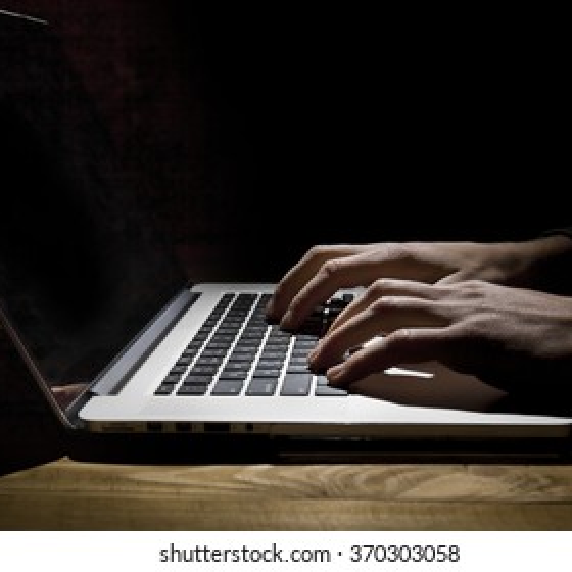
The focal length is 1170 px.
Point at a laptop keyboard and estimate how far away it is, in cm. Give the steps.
Pixel: (246, 356)
Opposite edges: (176, 362), (344, 391)
Apparent span = √((344 − 176)² + (391 − 362)²) = 170 px
Real span ≈ 8.7 cm
Distance = focal length × real span / apparent span = 1170 × 8.7 / 170 = 59.9 cm
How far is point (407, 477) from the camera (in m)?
0.480
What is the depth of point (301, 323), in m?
0.678
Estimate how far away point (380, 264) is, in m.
0.706
